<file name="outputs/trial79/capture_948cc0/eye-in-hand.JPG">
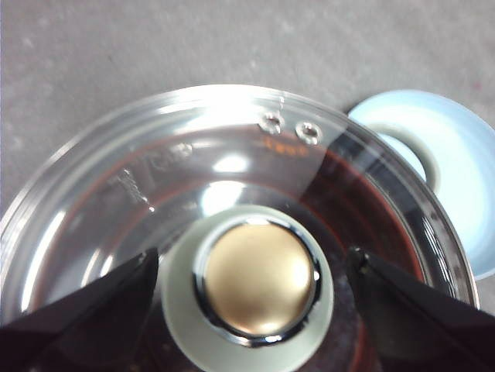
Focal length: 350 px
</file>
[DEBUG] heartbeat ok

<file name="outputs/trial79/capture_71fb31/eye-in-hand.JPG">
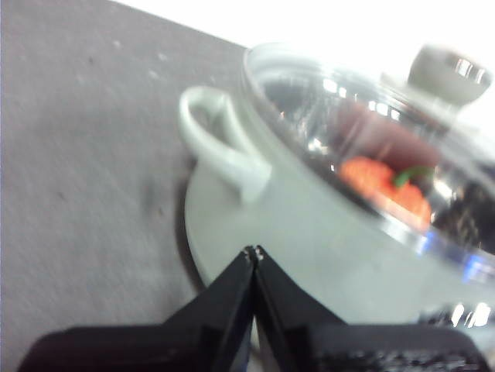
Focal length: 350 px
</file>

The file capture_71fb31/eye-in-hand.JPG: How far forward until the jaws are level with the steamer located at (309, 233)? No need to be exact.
0.04m
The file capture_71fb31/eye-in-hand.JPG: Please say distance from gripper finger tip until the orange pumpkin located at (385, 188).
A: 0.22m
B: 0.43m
A
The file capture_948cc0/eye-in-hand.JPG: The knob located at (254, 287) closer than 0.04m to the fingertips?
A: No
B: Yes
B
